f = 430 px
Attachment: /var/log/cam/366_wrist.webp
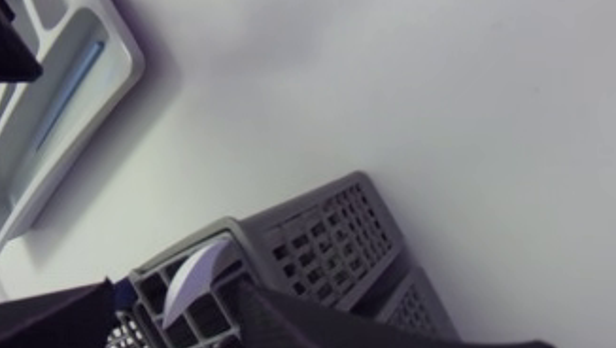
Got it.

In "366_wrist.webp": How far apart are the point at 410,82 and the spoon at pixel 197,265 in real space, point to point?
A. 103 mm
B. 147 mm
B.
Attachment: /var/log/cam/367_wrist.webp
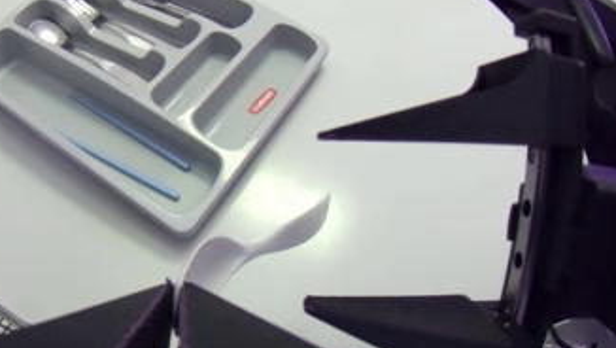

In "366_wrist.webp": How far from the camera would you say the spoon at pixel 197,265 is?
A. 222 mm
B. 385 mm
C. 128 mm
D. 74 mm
C.
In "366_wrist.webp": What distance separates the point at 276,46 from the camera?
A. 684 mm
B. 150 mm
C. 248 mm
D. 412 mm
C.
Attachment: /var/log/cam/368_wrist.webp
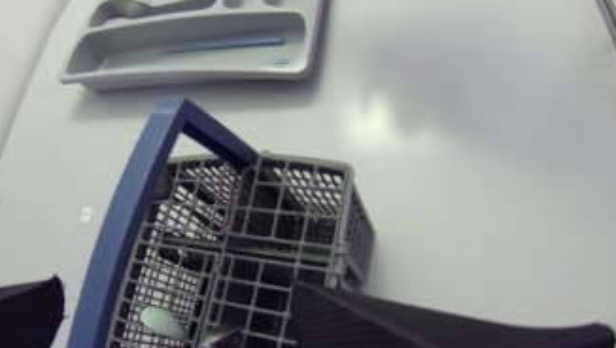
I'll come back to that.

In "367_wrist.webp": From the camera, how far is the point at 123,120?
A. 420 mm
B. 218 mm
A.
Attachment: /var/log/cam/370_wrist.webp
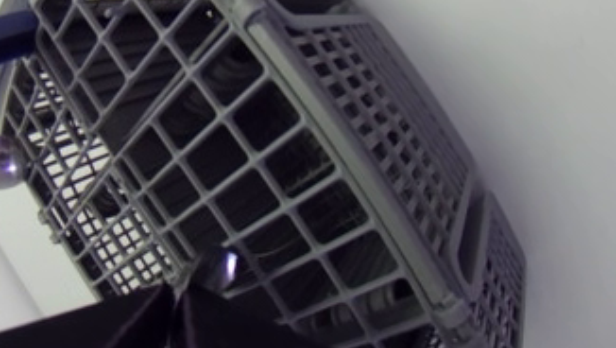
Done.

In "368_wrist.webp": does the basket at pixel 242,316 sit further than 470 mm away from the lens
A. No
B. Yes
A.
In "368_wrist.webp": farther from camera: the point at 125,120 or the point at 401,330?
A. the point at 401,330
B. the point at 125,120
B.
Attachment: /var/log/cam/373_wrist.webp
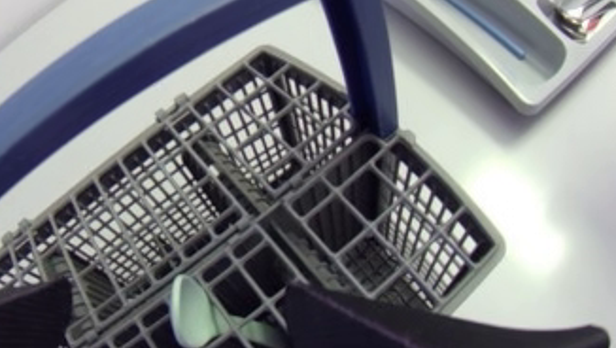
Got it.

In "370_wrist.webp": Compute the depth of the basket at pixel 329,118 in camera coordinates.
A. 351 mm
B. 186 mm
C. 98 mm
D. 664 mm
C.
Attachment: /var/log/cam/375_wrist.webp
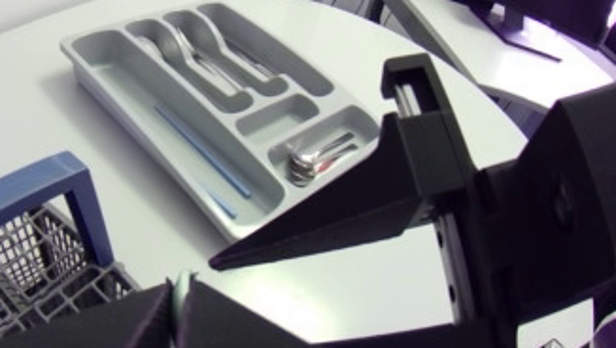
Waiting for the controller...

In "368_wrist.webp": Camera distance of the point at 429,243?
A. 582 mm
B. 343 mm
B.
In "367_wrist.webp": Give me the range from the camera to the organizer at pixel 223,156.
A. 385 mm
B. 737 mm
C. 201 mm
A.
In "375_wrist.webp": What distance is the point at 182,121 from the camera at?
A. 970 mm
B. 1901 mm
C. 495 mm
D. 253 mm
C.
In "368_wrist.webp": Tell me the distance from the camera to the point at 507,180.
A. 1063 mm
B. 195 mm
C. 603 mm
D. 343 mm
D.
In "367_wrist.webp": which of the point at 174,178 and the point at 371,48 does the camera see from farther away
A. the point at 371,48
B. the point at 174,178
A.
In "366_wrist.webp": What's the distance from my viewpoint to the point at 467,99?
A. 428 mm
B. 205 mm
B.
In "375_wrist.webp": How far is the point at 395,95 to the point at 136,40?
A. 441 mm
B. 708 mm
A.
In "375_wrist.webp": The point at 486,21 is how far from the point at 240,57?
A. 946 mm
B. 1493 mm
A.
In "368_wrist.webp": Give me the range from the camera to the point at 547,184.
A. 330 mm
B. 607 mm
A.
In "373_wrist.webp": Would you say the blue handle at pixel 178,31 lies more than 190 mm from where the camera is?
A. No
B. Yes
A.
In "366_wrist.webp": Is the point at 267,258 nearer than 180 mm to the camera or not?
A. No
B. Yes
B.
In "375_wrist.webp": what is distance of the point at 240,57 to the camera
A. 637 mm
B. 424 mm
A.
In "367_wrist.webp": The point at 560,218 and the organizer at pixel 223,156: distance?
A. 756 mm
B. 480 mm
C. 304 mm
C.
